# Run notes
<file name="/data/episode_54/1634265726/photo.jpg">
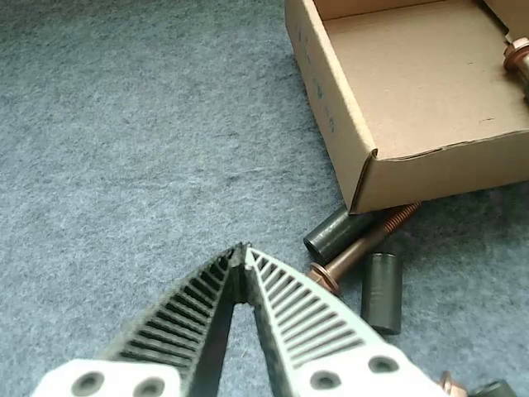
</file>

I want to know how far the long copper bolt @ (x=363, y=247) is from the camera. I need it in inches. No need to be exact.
7 inches.
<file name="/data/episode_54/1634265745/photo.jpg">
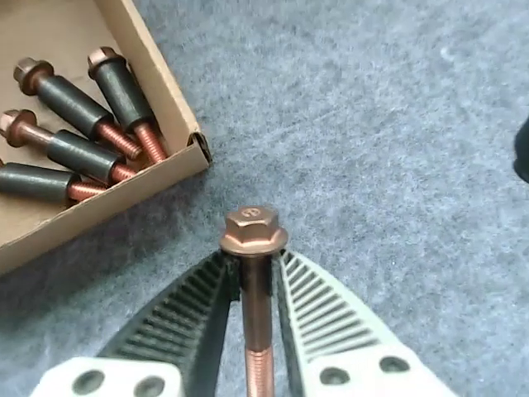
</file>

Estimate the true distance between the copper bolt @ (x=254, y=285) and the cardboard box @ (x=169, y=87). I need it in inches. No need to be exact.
4 inches.
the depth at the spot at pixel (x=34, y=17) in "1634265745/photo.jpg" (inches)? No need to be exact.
8 inches.
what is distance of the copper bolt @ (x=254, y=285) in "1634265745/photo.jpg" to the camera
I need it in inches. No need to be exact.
5 inches.
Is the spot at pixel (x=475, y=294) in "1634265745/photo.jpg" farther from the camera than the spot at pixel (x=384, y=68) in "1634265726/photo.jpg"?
Nope.
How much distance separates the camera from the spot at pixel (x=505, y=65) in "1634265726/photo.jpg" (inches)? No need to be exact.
9 inches.
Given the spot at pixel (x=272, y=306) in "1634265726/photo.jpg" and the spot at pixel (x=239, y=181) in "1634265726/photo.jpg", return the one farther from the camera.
The spot at pixel (x=239, y=181) in "1634265726/photo.jpg".
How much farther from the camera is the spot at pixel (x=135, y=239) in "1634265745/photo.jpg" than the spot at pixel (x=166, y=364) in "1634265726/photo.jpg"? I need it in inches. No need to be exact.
5 inches.
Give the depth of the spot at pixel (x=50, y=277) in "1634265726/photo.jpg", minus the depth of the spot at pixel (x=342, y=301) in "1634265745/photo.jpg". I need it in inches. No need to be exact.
5 inches.
